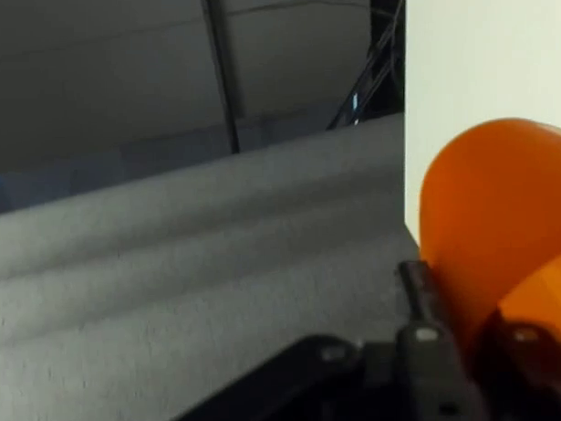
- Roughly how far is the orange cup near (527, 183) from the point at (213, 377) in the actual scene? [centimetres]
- 116.3 cm
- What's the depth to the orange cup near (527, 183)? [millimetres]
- 146 mm
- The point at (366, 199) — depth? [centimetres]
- 147.4 cm
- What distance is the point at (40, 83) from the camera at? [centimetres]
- 220.7 cm
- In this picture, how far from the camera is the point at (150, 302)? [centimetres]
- 137.6 cm
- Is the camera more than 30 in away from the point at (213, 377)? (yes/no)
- yes
